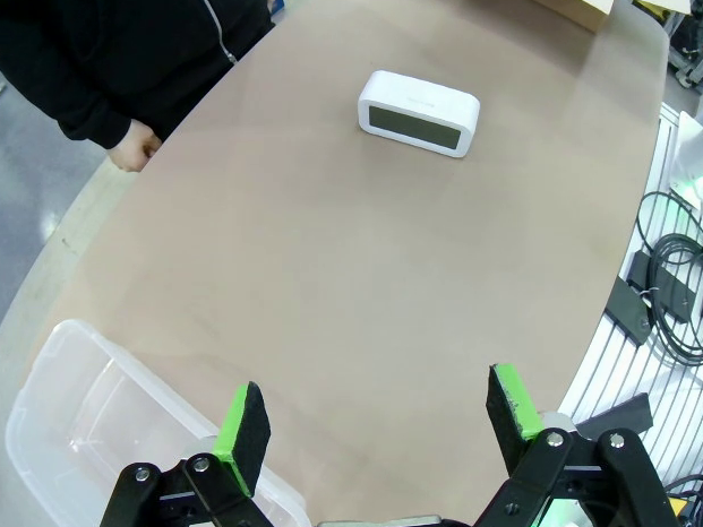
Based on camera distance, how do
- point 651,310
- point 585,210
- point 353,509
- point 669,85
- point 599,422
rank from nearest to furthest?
point 353,509 → point 585,210 → point 599,422 → point 651,310 → point 669,85

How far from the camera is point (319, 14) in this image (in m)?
0.570

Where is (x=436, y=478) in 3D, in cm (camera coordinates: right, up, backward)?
(8.9, -22.6, -38.3)

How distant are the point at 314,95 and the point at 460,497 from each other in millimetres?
523

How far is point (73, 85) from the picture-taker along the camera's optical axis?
0.451 m

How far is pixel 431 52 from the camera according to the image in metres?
0.534

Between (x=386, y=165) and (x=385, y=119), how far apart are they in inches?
2.24

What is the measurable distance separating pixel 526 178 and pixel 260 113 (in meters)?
0.355

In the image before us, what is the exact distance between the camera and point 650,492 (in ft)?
0.212

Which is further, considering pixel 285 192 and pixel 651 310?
pixel 651 310

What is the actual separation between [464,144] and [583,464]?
41.6 cm

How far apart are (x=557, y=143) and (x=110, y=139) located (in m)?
0.661

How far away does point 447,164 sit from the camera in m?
0.480

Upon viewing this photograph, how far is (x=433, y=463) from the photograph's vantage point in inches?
15.27

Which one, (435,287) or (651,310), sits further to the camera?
(651,310)

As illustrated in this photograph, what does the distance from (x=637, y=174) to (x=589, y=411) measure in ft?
1.168

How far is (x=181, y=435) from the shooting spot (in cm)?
40.9

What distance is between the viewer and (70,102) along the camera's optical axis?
1.521 feet

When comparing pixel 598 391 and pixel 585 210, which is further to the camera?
pixel 598 391

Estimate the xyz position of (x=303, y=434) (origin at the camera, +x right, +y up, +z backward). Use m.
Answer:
(-0.050, -0.180, -0.403)

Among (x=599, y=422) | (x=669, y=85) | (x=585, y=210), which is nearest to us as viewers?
(x=585, y=210)

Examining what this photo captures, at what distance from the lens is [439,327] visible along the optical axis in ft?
1.402

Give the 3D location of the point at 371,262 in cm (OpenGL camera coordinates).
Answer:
(2.2, 0.1, -45.1)
